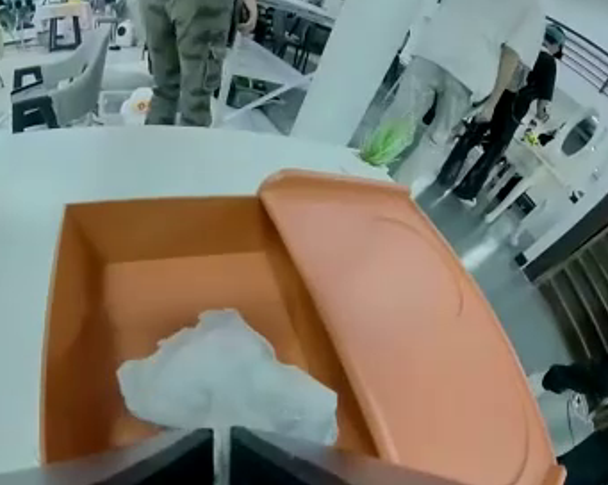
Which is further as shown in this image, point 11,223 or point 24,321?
point 11,223

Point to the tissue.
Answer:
(227,375)

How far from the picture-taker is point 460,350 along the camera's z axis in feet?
0.479

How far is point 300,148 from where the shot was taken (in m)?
0.410

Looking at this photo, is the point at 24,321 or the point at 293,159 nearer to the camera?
the point at 24,321

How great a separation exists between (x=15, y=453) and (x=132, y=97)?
80.78 inches

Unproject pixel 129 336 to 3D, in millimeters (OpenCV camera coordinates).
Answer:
(-99, 52, 126)

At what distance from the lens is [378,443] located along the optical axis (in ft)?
0.302

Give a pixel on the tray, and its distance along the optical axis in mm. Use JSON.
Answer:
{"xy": [120, 291], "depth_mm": 141}

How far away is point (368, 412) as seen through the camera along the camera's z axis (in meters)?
0.099

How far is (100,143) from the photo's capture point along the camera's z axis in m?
0.252

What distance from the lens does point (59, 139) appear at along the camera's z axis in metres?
0.231

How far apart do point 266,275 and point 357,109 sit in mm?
1480

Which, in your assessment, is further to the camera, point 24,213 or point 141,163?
point 141,163

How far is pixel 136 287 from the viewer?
147mm

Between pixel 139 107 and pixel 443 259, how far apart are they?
1857 millimetres

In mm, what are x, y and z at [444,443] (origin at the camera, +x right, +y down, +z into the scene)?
(72, 87, 104)

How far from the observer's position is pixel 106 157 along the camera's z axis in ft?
0.782

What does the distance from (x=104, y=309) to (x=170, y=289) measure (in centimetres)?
4.5
